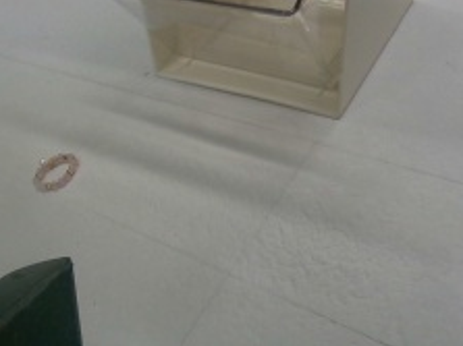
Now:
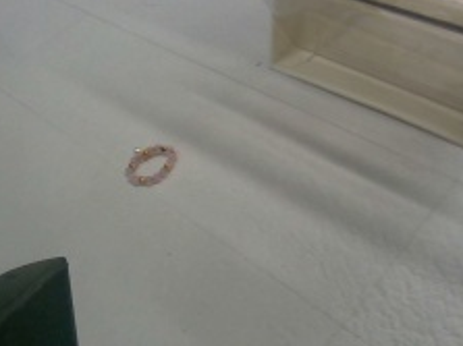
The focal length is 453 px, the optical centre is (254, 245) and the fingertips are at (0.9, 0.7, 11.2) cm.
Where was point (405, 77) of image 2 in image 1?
[267, 65]
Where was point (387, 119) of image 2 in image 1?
[257, 102]
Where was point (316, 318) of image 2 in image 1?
[206, 271]
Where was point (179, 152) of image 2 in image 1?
[80, 158]
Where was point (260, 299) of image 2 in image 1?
[158, 265]
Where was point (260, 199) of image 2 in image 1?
[153, 185]
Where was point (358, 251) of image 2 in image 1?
[238, 212]
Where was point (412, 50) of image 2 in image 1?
[274, 44]
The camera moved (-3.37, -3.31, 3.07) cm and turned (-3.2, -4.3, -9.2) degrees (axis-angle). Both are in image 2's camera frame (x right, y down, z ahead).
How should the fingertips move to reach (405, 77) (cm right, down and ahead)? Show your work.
Match in image 1: (267, 65)
Lens distortion: small
Without the rotation = (267, 65) rotated by (3.2, 4.3, 9.2) degrees = (333, 41)
Disparity in x = 333 - 405 = -72 px
Pixels from centre = 333 - 254 = 79 px
Depth = (focal length · move right - pixels from centre · move ahead) / disparity = (453 · (-3.37) - 79 · 3.07) / (-72) = (-1526.61 - 242.53) / (-72) = -1769.14 / (-72) = 24.6 cm
Right of the camera = (x - centre x) · depth / focal length = (405 - 254) · 24.6 / 453 = 8.2 cm
Down from the camera = (y - centre y) · depth / focal length = (77 - 245) · 24.6 / 453 = -9.1 cm
Offset = (right, down, depth) - fingertips = (8.2, -9.1, 24.6) - (0.9, 0.7, 11.2) = (7.3, -9.8, 13.4) cm
Between the fingers? no
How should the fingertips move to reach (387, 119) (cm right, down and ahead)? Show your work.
Match in image 1: (257, 102)
Lens distortion: small
Without the rotation = (257, 102) rotated by (3.2, 4.3, 9.2) degrees = (317, 78)
Disparity in x = 317 - 387 = -70 px
Pixels from centre = 317 - 254 = 63 px
Depth = (focal length · move right - pixels from centre · move ahead) / disparity = (453 · (-3.37) - 63 · 3.07) / (-70) = (-1526.61 - 193.41) / (-70) = -1720.02 / (-70) = 24.6 cm
Right of the camera = (x - centre x) · depth / focal length = (387 - 254) · 24.6 / 453 = 7.2 cm
Down from the camera = (y - centre y) · depth / focal length = (119 - 245) · 24.6 / 453 = -6.8 cm
Offset = (right, down, depth) - fingertips = (7.2, -6.8, 24.6) - (0.9, 0.7, 11.2) = (6.3, -7.5, 13.4) cm
Between the fingers? no
